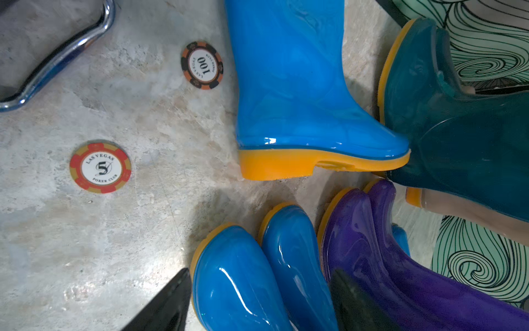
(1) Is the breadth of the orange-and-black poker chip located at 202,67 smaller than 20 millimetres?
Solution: no
